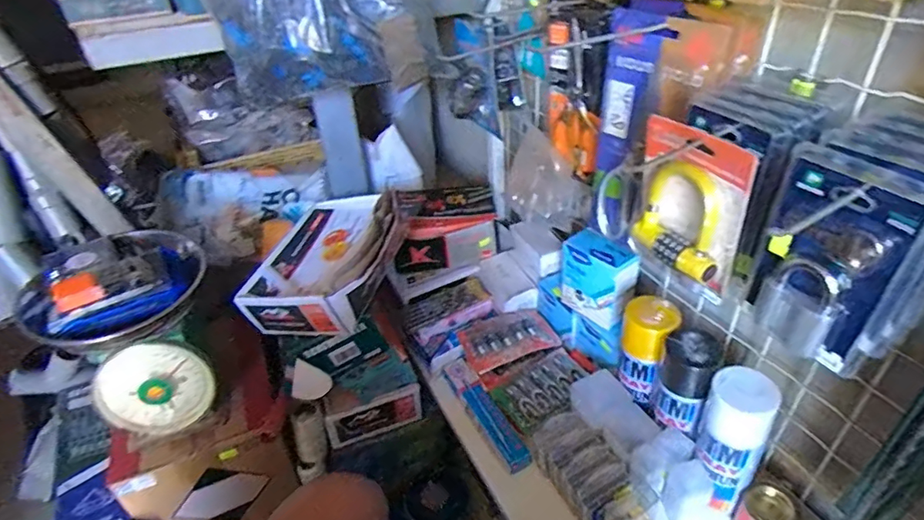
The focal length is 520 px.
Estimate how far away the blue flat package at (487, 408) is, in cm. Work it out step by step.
Edges: (449, 361), (525, 468)
Physical size ~ 19.2 cm
Size in the image = sqrt((525 - 449)**2 + (468 - 361)**2) = 131 px
Distance from the camera = focal length * physical size / size in the image = 520 * 19.2 / 131 = 76.2 cm
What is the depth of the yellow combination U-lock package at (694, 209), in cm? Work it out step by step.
Edges: (730, 141), (695, 292)
Physical size ~ 13.0 cm
Size in the image = sqrt((730 - 695)**2 + (292 - 141)**2) = 155 px
Distance from the camera = focal length * physical size / size in the image = 520 * 13.0 / 155 = 43.6 cm
